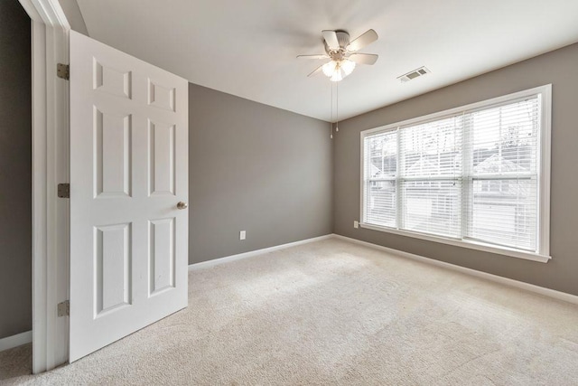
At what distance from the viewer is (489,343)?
4.82 feet

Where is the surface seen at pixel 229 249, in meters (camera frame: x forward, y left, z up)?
(3.07, 0.88, -0.85)

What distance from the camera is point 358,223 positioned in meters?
3.98

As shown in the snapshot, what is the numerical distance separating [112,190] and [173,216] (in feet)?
1.53

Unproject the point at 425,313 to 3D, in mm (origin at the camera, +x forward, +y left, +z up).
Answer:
(1816, -1211, -1063)

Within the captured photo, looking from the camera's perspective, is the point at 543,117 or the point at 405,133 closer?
the point at 543,117

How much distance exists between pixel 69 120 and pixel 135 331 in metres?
1.52

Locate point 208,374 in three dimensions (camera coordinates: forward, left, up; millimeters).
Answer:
(1207, 475, -1068)

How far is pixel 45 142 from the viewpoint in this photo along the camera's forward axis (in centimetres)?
122

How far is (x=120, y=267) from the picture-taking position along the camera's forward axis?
1.47 meters

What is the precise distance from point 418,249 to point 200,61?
3846 millimetres

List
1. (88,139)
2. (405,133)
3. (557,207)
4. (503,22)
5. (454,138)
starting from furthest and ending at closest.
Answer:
1. (405,133)
2. (454,138)
3. (557,207)
4. (503,22)
5. (88,139)

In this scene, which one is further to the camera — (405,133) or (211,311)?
(405,133)

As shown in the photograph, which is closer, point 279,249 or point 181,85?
point 181,85

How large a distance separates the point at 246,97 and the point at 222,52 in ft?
3.34

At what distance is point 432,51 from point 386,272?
2.54 meters

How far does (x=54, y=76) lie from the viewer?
4.06 feet

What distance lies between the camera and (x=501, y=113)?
7.83 feet

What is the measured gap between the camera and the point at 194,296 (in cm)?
207

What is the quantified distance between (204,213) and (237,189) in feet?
1.93

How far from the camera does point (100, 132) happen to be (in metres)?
1.39

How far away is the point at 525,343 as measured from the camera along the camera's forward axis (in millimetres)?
1471

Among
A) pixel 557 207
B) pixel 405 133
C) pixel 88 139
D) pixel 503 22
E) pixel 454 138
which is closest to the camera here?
pixel 88 139
